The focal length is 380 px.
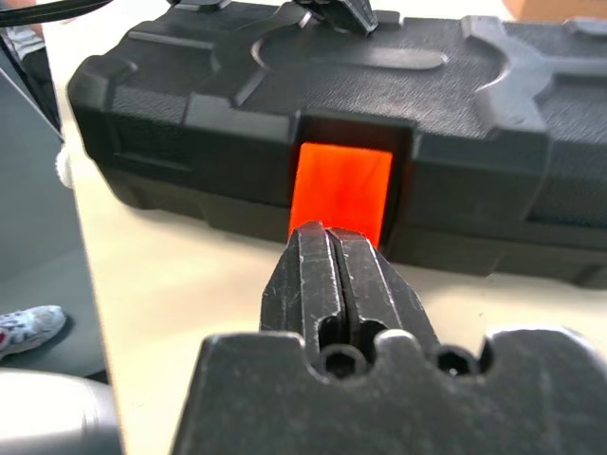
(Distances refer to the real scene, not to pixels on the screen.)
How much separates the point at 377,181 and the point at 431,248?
0.128ft

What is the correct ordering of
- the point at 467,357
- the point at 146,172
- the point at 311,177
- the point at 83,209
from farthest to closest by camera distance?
the point at 83,209 > the point at 146,172 > the point at 311,177 > the point at 467,357

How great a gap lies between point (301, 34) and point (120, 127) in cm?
10.0

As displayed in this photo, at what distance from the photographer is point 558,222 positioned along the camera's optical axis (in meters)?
0.12

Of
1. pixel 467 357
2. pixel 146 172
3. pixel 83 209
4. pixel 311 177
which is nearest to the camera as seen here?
pixel 467 357

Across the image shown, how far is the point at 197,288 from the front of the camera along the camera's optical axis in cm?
14.8

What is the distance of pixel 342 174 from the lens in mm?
115

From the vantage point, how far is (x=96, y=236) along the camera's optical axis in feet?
0.57

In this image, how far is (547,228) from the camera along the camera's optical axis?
0.389 feet

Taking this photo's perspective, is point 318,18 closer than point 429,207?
No

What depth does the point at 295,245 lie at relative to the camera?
8.4 centimetres

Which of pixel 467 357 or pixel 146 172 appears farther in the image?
pixel 146 172

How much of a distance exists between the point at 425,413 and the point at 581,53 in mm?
177

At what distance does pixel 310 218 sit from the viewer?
0.367 ft

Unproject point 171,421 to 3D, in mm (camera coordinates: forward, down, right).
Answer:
(112, 59, -38)

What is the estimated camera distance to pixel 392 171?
0.406 feet

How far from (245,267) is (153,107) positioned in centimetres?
7.0

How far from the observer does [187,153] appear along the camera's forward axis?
0.13 metres

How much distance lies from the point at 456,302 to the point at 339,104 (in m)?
0.08

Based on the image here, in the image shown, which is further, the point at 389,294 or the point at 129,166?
the point at 129,166

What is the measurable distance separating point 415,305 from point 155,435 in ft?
0.29

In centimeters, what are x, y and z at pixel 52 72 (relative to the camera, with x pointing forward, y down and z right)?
(30.6, -12.8, -20.4)

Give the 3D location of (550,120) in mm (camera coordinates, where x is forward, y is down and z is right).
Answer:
(117, -34, 80)
